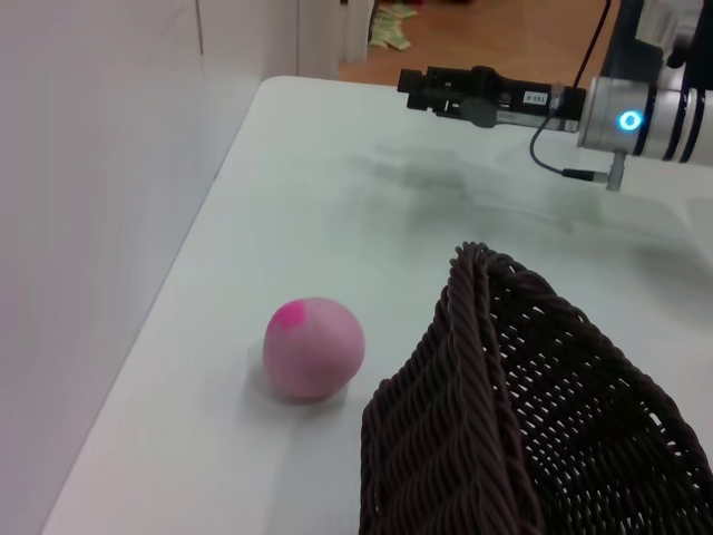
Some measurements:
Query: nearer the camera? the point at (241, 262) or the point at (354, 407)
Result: I'd say the point at (354, 407).
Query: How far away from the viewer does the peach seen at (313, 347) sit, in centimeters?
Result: About 42.4 cm.
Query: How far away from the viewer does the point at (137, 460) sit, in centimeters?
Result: It's about 43.4 cm away.
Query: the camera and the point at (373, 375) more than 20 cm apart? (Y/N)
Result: Y.
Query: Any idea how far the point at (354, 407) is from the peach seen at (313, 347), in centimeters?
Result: My estimate is 7.2 cm.
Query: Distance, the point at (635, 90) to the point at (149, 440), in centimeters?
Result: Estimated: 44.0 cm.
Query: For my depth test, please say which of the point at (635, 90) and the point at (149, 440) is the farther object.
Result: The point at (635, 90) sits farther back.
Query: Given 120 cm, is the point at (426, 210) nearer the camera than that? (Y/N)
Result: Y.
